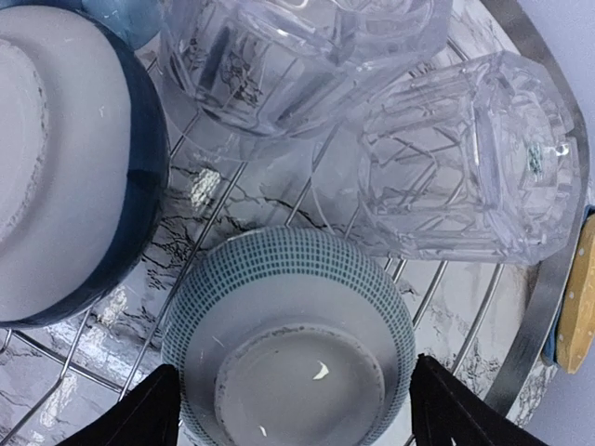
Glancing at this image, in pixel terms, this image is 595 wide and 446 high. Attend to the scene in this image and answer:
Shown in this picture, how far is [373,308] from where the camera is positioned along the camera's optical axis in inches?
3.79

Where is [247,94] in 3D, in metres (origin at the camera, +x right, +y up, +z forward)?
(-0.011, 0.033, 0.079)

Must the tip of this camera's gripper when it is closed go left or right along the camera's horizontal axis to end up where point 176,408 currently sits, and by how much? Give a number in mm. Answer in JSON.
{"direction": "left", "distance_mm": 38}

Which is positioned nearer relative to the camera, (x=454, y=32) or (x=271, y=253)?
(x=271, y=253)

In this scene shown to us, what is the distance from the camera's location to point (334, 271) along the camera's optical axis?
0.10 meters

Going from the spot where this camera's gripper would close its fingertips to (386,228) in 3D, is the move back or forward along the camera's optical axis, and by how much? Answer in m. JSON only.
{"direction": "forward", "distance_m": 0.020}

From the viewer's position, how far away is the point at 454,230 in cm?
8.7

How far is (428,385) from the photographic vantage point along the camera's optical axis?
0.255 feet

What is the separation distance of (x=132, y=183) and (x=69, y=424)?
0.545ft

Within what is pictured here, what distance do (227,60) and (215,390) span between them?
0.08 m

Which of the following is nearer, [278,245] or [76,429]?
[278,245]

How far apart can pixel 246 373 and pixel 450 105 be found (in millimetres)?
89

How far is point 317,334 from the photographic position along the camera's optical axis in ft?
0.26

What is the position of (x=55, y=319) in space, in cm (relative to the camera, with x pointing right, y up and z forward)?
(-6.9, -2.9, 7.4)

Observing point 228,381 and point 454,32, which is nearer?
point 228,381

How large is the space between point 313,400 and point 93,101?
9.9 cm

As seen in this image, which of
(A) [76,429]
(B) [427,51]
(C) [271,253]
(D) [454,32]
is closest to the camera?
(B) [427,51]

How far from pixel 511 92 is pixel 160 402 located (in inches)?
5.34

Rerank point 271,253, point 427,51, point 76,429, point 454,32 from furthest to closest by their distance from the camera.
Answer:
point 454,32, point 76,429, point 271,253, point 427,51

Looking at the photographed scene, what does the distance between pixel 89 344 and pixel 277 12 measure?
0.554 feet

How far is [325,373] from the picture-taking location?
0.08m

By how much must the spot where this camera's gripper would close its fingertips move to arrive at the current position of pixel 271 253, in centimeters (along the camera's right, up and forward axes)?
(-0.7, 4.2, 0.7)

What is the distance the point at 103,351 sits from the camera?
0.14 m

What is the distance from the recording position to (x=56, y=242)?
0.205 feet

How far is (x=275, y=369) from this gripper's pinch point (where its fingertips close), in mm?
18

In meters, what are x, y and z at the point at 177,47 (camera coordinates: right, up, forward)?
(-0.032, 0.049, 0.078)

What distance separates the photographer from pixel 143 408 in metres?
0.07
